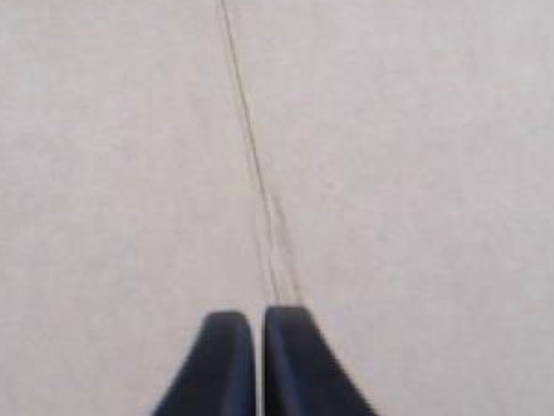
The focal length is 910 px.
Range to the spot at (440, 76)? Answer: 301 millimeters.
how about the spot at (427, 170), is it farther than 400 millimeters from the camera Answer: Nope.
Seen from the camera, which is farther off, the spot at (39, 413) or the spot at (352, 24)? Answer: The spot at (352, 24).
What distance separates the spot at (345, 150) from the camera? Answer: 284 millimeters.
